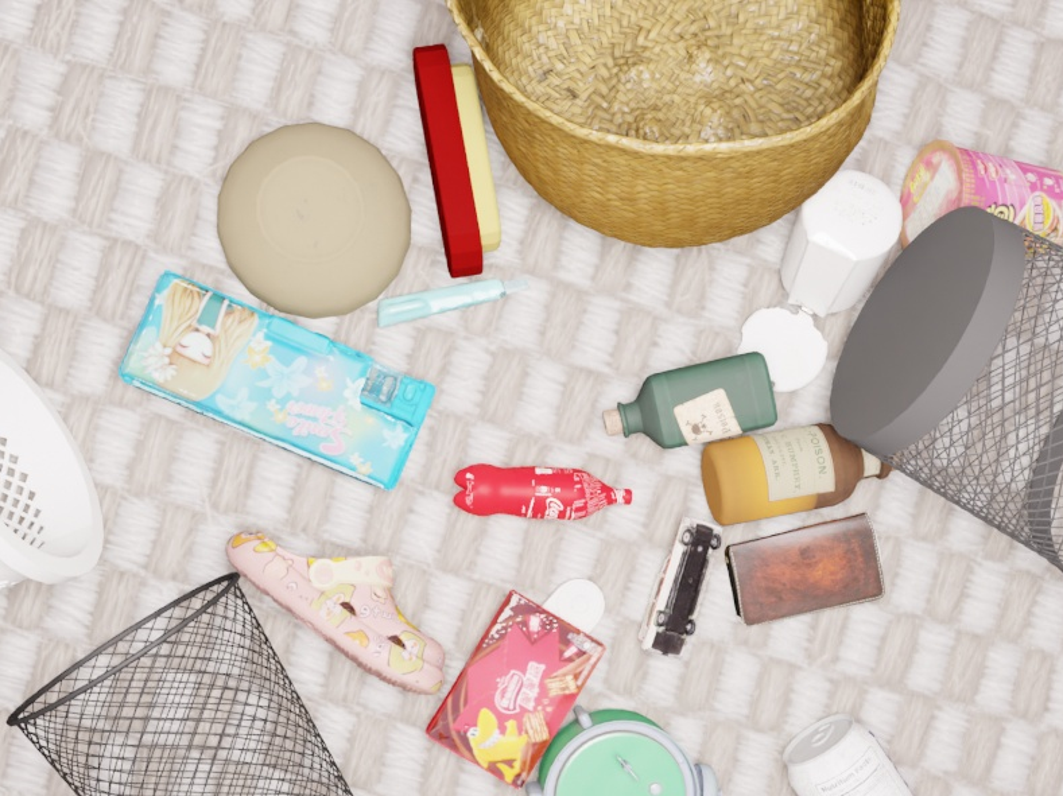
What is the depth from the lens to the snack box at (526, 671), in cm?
97.5
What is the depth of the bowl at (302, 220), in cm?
95.0
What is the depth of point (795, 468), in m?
0.954
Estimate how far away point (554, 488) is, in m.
0.957
